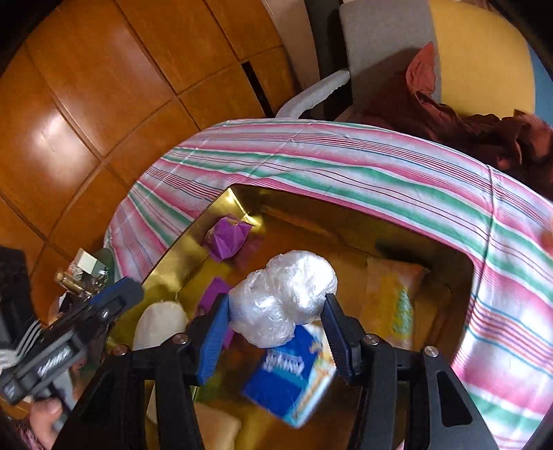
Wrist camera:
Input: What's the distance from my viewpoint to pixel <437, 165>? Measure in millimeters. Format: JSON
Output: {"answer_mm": 211}
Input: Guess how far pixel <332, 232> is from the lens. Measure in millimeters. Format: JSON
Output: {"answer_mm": 208}
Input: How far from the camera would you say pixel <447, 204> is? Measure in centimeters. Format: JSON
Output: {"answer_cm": 17.9}
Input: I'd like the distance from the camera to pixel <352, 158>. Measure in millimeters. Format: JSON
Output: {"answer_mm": 275}
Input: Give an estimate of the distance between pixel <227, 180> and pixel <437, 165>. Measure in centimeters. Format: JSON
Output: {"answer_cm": 33.8}
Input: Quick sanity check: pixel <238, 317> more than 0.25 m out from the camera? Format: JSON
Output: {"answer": false}
